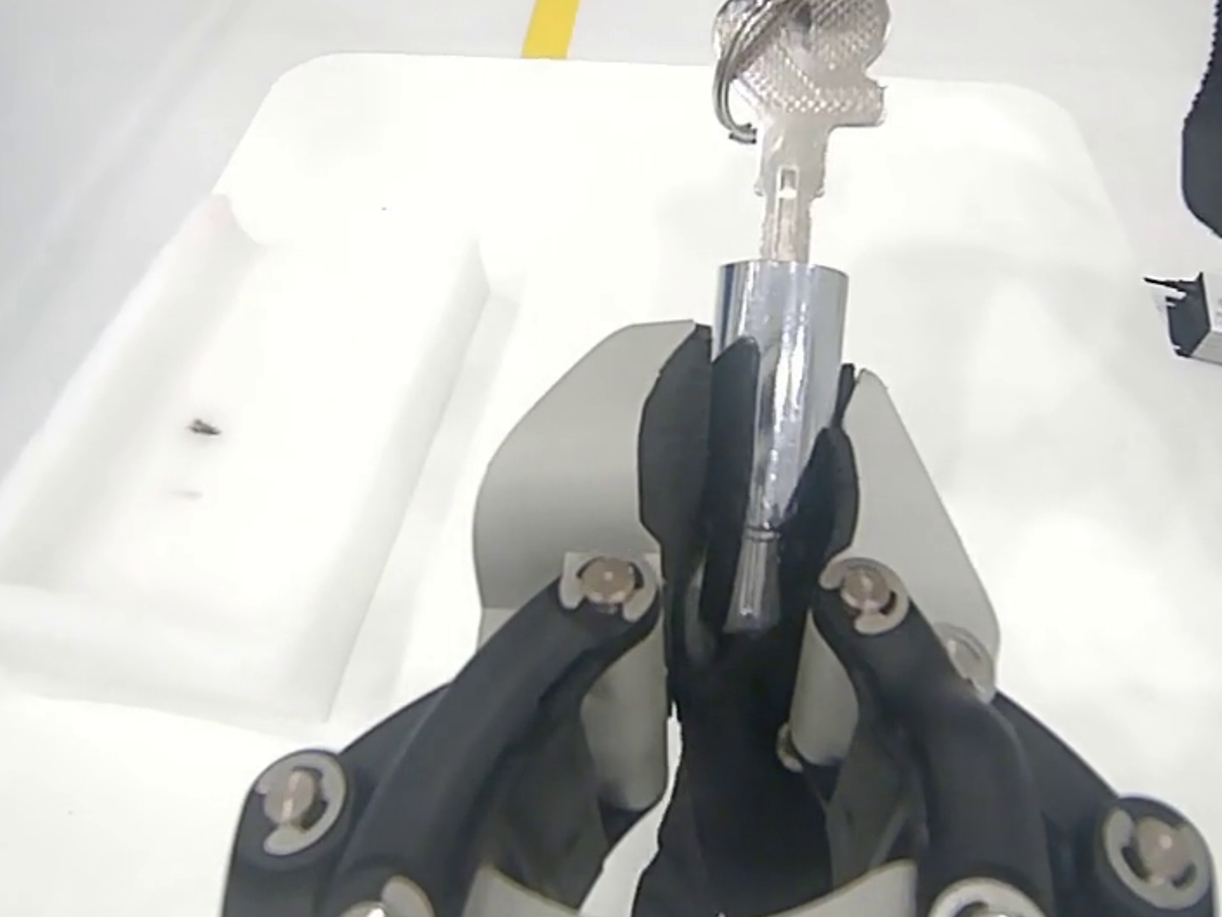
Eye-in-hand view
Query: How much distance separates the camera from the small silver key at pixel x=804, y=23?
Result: 121 mm
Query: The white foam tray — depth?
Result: 372 mm
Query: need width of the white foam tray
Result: 167 mm
